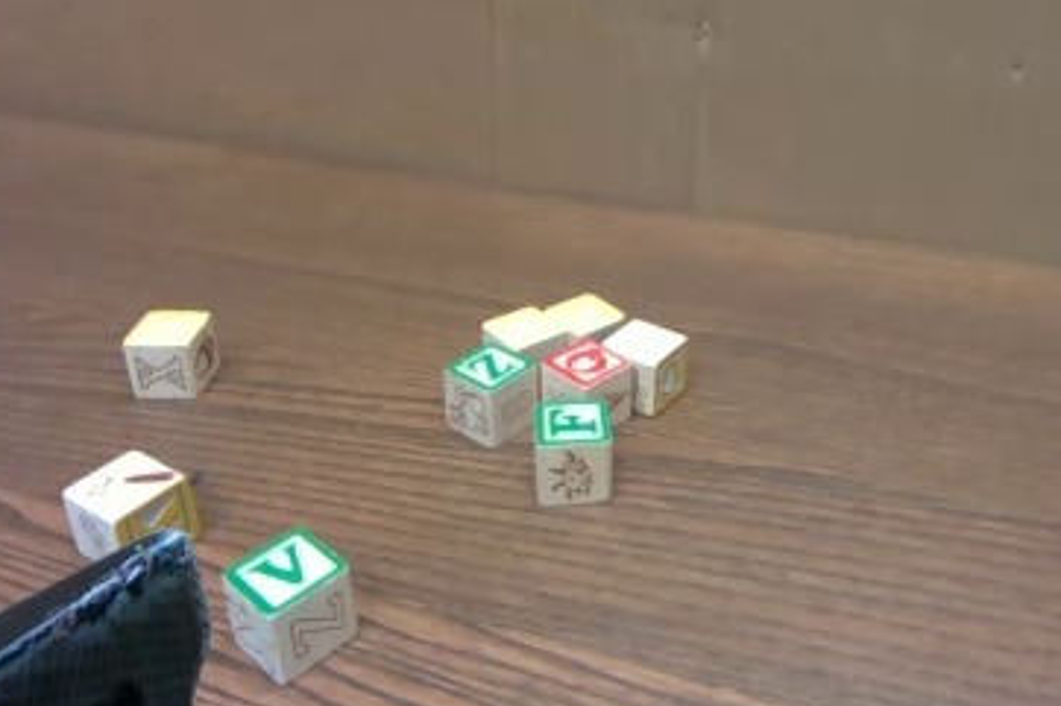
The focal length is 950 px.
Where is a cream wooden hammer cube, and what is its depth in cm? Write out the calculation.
Location: (174, 355)
Edge pixels: (171, 311), (171, 396)
Span in pixels = 396 - 311 = 85 px
Real span: about 4.0 cm
Distance = focal length * real span / span in pixels = 950 * 4.0 / 85 = 44.7 cm
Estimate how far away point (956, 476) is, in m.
0.409
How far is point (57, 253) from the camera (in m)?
0.574
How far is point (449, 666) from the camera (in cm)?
31.1
